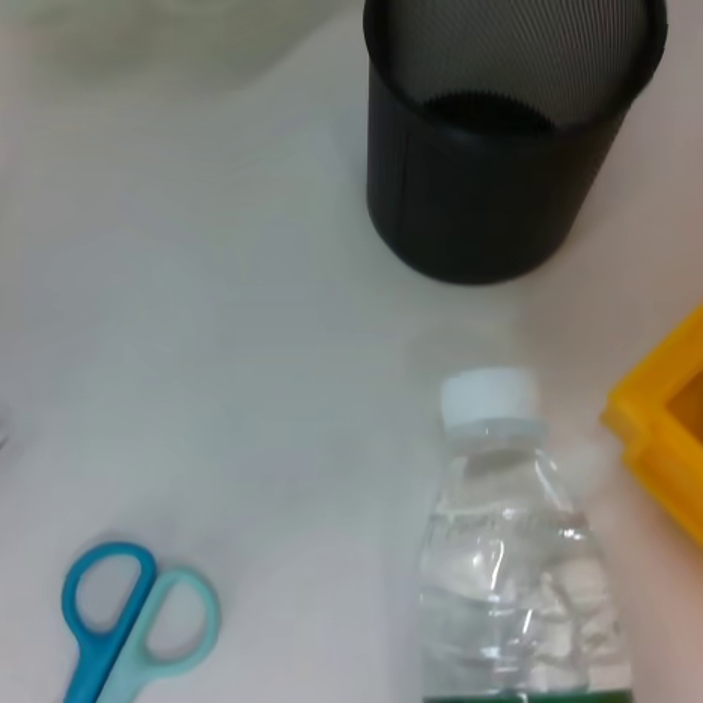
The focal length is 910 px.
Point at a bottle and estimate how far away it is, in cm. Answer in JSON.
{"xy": [512, 587], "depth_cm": 26.2}
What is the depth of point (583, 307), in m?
0.330
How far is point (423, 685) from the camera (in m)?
0.289
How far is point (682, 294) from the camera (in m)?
0.330
